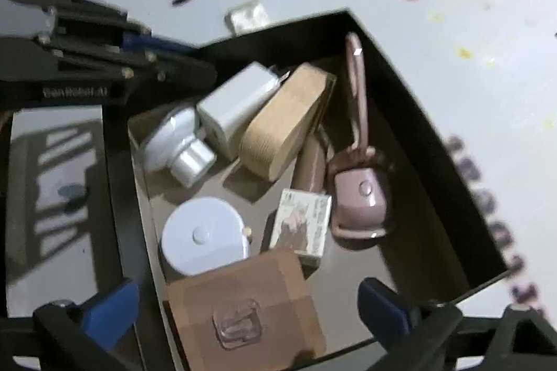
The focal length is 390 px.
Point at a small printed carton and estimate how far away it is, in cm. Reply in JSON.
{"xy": [301, 224], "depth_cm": 22.9}
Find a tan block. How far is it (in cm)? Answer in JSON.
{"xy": [285, 124], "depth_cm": 24.1}
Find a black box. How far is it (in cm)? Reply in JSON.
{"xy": [427, 132], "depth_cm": 20.1}
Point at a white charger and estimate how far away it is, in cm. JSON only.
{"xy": [238, 108], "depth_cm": 24.3}
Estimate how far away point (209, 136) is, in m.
0.27
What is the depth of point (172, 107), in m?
0.28
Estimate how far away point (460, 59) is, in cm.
30.7
